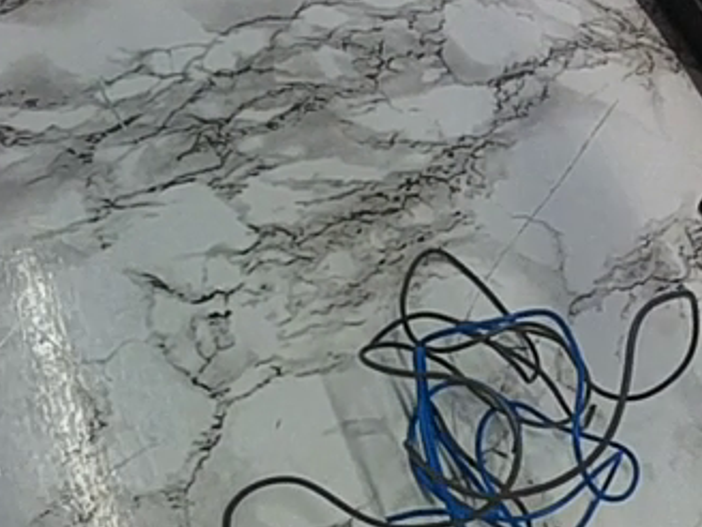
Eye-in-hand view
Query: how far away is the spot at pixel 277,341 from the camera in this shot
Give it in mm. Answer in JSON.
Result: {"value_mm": 219}
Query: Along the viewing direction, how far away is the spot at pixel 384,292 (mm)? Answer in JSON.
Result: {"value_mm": 242}
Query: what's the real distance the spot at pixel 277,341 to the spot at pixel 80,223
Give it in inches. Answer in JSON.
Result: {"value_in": 2.8}
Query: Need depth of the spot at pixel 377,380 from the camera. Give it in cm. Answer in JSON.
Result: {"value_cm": 22.6}
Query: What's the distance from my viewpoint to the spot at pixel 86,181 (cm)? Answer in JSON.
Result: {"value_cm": 21.9}
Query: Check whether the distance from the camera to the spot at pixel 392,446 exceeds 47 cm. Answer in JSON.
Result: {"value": false}
